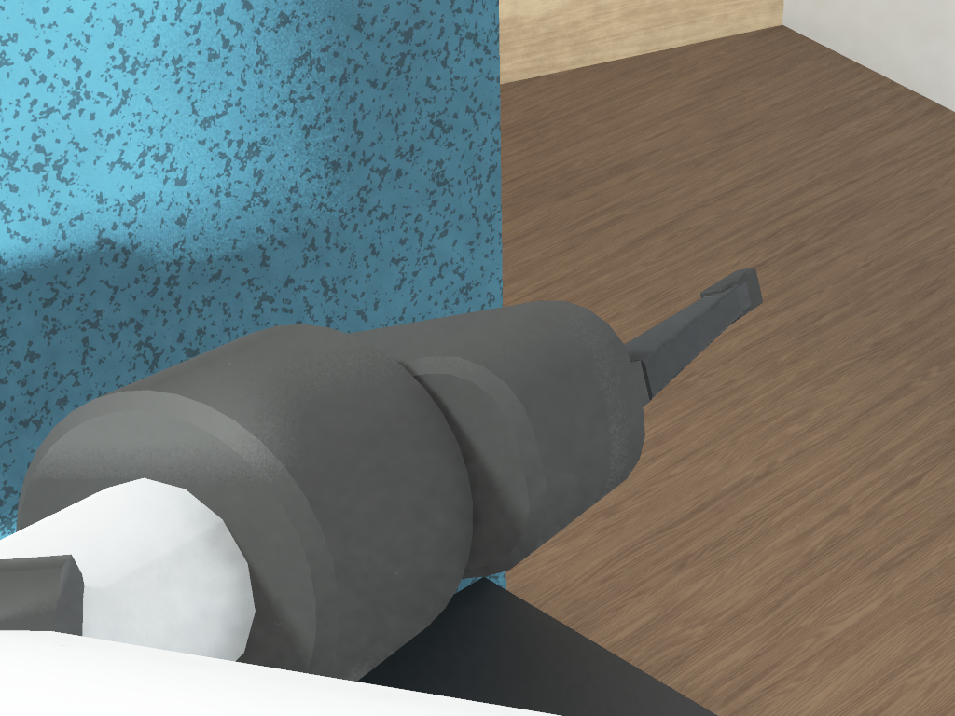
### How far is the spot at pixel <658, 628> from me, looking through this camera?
2.16m

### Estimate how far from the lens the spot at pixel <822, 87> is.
3.57m

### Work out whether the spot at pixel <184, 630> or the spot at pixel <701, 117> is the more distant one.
the spot at pixel <701, 117>

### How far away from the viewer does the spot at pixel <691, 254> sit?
2.98m

